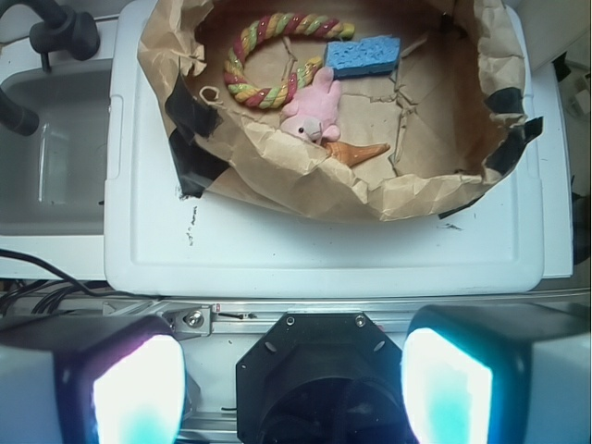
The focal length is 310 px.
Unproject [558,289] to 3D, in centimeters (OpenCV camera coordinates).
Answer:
(26.0, 5.9, 26.2)

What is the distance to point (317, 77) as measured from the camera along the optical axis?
0.25m

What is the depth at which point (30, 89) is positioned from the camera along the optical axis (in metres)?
0.30

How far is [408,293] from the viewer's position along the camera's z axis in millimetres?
261

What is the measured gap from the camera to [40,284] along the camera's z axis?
283mm

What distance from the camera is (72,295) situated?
280 mm

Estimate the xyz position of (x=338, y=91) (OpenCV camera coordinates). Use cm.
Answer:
(4.8, -11.5, 25.6)

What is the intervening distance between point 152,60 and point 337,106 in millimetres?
150

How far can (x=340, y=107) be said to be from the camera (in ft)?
0.87

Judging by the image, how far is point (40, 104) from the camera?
0.984 ft

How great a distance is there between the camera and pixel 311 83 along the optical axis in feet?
0.85
